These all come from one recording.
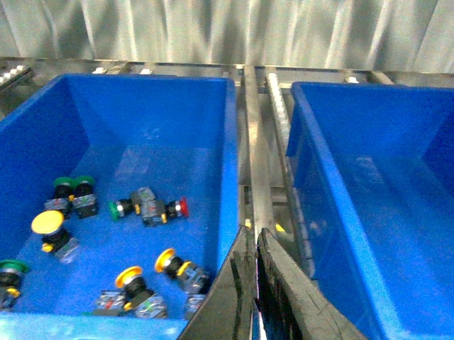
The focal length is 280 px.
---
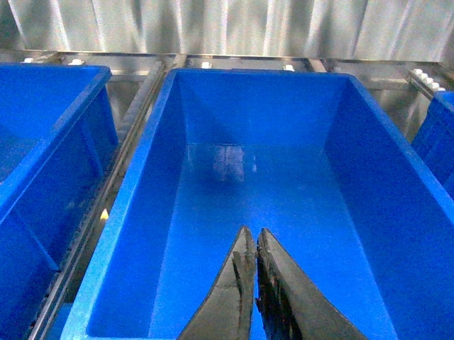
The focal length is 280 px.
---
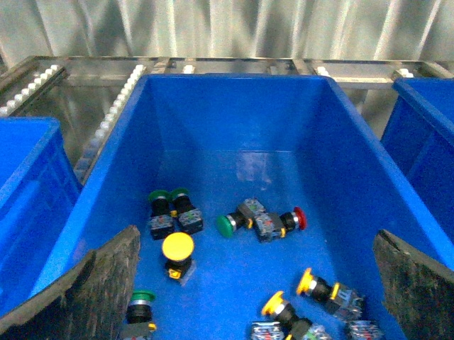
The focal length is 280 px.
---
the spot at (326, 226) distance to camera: 0.47m
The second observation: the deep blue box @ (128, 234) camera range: 0.30m
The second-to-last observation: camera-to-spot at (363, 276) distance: 0.42m
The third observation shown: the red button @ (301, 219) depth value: 0.46m
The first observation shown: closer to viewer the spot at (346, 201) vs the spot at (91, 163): The spot at (346, 201)
